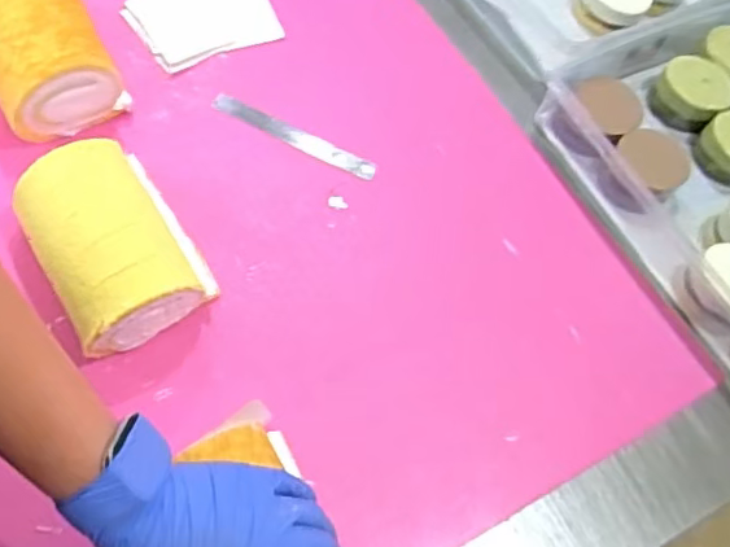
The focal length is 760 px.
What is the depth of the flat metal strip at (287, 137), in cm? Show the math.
Opposite edges: (216, 99), (374, 176)
True span ≈ 16.8 cm
Span in the image = √((374 − 216)² + (176 − 99)²) = 176 px
Depth = focal length × true span / span in the image = 760 × 16.8 / 176 = 72.5 cm
